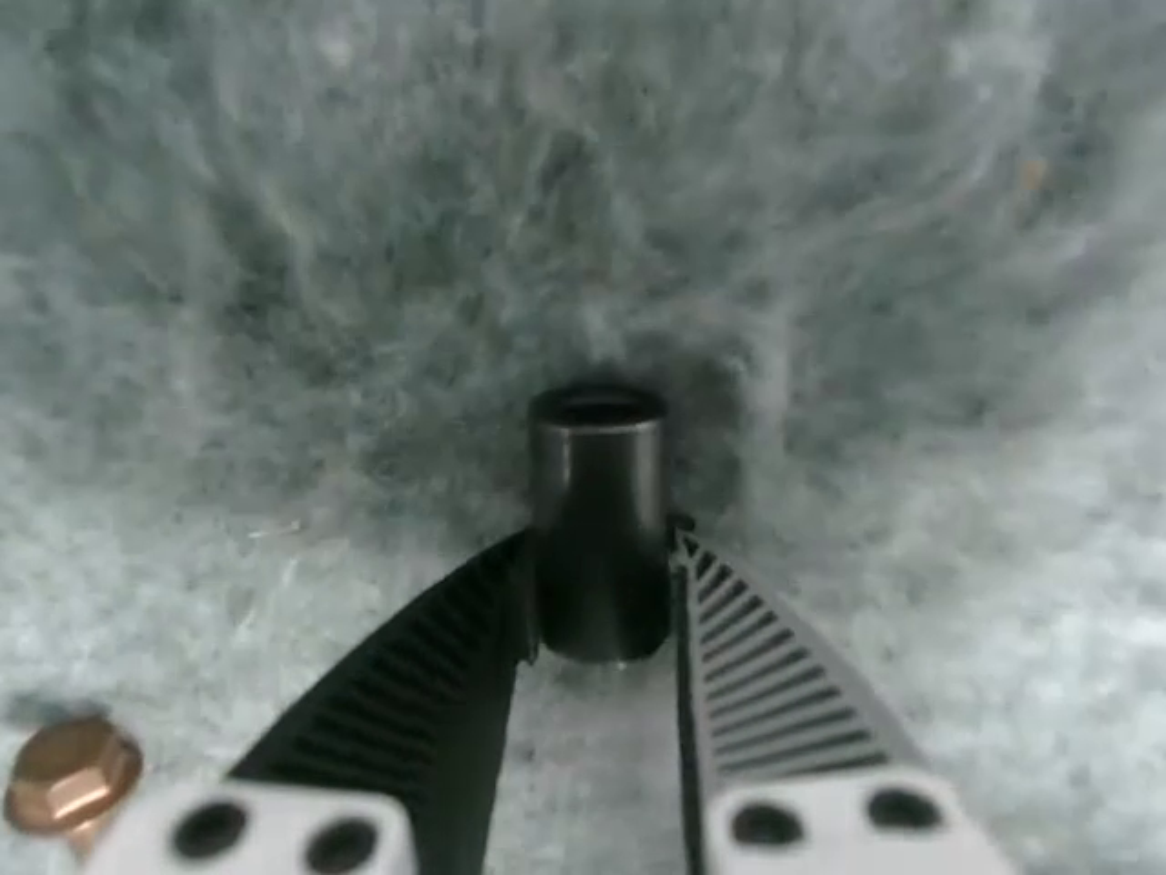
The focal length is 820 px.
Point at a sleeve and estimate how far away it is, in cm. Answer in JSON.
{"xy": [598, 518], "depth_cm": 10.5}
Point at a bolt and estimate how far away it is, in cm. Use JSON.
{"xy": [71, 775], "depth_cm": 13.5}
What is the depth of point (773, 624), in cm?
10.2
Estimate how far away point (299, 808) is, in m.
0.07
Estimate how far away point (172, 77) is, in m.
0.10
